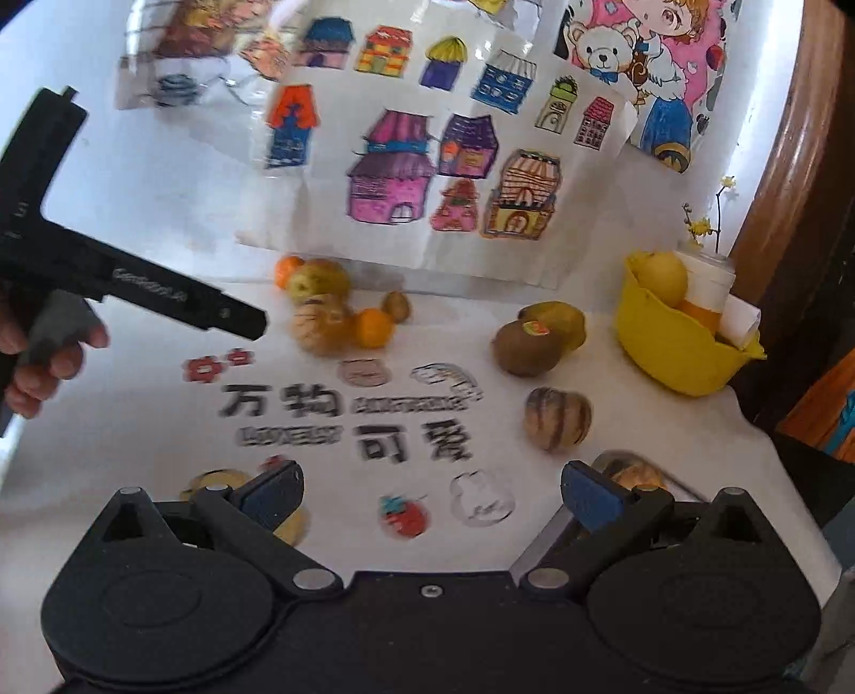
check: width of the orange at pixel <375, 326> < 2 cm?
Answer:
no
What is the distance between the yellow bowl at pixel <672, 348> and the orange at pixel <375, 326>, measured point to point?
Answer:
approximately 30.0 cm
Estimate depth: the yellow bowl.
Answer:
approximately 36.3 cm
